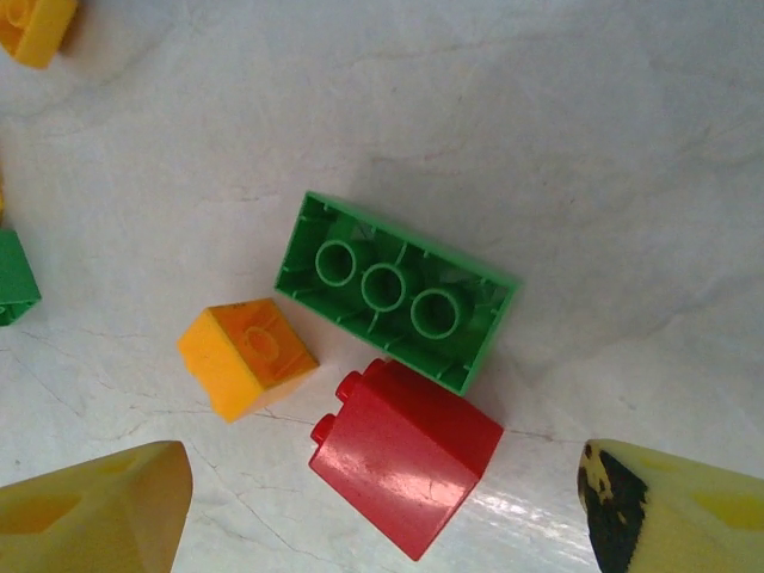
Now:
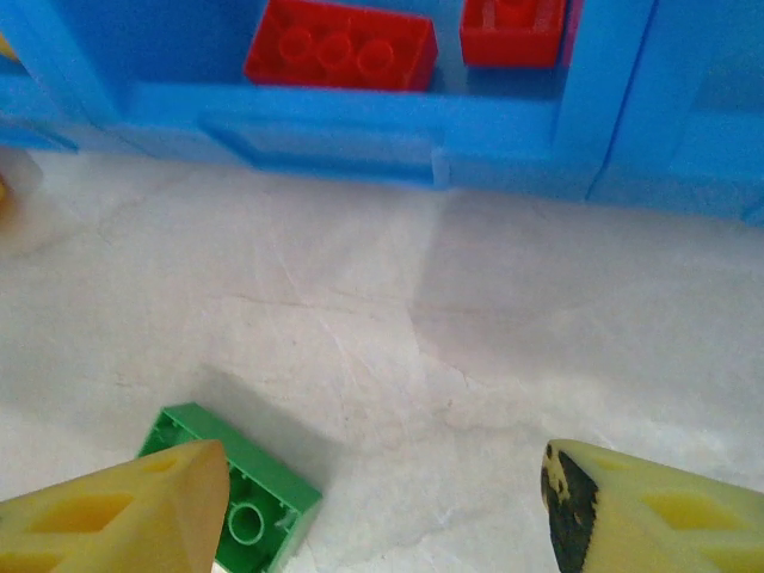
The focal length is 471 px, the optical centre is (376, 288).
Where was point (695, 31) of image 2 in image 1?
out of view
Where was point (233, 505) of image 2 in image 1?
[413, 297]
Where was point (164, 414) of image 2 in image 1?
[310, 199]
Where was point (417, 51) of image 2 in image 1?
out of view
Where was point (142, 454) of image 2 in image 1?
[291, 251]
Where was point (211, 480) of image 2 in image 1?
on the gripper
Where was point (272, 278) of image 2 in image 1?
[419, 20]
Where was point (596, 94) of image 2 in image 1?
out of view
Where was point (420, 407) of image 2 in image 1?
[658, 147]
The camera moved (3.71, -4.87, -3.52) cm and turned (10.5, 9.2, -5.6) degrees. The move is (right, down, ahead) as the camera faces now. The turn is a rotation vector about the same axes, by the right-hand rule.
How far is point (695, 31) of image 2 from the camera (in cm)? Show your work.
Same point in image 1: out of view, so can't triangulate
Depth: about 8.3 cm
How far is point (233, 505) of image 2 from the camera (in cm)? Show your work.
Same point in image 1: (413, 297)
Lens distortion: small
With the camera's turn undone = (413, 297) rotated by (-10.5, -9.2, 5.6) degrees = (332, 385)
Shift in y = 385 - 505 = -120 px
Pixels from centre = 385 - 288 = 97 px
Depth = (focal length * move down - pixels from centre * move ahead) / shift = (471 * (-4.87) - 97 * (-3.52)) / (-120) = (-2293.77 - (-341.44)) / (-120) = -1952.33 / (-120) = 16.3 cm
